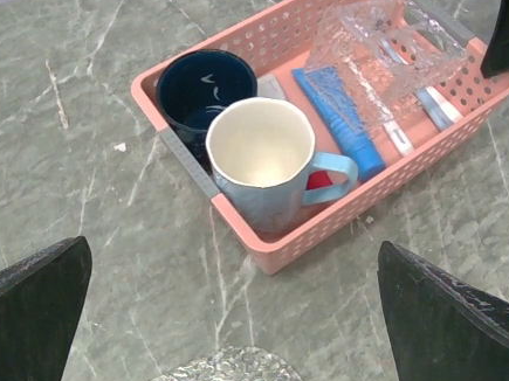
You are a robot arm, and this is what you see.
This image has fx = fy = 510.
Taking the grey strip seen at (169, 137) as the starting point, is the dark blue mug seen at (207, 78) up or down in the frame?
up
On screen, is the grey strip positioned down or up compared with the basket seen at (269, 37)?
down
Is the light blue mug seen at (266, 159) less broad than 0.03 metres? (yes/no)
no
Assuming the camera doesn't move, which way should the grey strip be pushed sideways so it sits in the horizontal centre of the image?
right
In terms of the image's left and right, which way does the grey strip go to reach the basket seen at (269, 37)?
right
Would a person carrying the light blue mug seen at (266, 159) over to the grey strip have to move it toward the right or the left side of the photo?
left
